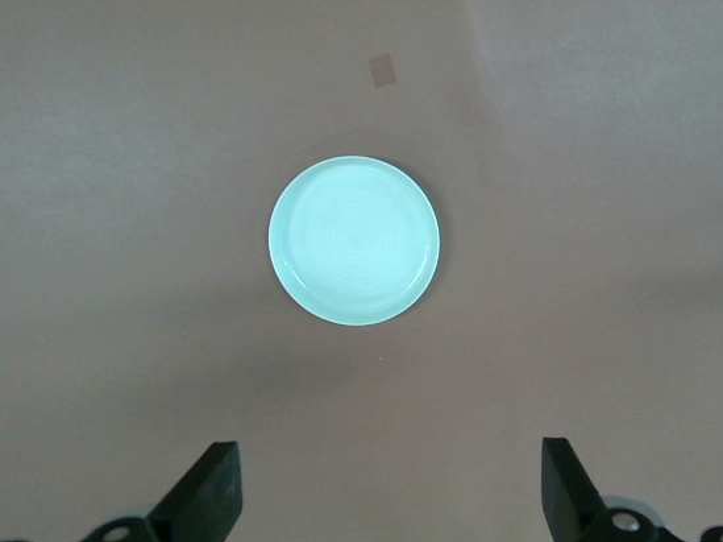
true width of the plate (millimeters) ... 186
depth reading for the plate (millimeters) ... 561
